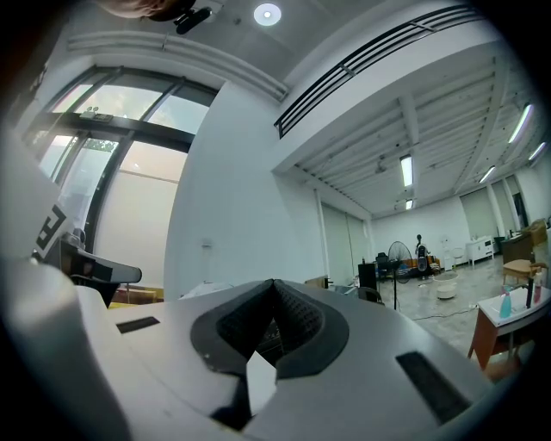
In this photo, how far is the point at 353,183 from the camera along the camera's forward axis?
2.856m

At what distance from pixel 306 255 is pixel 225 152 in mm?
1947

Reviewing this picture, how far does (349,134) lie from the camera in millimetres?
1566

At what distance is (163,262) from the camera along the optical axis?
1077 millimetres

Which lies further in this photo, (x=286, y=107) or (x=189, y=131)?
(x=286, y=107)

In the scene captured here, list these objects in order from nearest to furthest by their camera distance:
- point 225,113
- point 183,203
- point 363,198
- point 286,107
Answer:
point 183,203, point 225,113, point 286,107, point 363,198

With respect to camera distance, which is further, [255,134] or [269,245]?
[255,134]

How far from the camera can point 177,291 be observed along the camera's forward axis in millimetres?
906

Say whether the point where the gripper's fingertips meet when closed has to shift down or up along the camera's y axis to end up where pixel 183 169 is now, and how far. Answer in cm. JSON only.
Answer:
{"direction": "up", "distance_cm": 57.8}

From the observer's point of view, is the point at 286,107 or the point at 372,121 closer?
the point at 372,121

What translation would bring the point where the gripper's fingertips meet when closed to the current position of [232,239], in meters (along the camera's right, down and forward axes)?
(-0.465, 0.191, 1.259)

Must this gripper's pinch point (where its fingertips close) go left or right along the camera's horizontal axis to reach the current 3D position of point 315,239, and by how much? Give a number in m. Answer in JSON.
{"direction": "right", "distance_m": 0.728}

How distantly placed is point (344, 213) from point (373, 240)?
227.7 centimetres

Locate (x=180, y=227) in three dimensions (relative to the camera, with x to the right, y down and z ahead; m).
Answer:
(-0.902, 0.099, 1.077)

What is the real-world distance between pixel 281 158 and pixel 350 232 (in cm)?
338.1

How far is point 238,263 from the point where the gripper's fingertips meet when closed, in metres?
1.364

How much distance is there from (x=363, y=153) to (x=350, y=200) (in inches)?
84.46

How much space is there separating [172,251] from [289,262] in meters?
1.414

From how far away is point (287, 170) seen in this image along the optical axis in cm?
217.9

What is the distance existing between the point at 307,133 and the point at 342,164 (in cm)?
113.3

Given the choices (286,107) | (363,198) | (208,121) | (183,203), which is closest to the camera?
(183,203)

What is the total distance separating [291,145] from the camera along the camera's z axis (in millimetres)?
1686

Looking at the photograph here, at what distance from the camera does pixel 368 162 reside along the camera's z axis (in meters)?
2.093

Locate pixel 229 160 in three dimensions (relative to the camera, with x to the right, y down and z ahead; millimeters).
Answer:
(-610, -752, 1596)

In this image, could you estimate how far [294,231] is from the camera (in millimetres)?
1981

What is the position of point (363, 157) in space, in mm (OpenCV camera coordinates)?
(1593, -1089, 1973)

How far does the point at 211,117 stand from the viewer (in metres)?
1.561
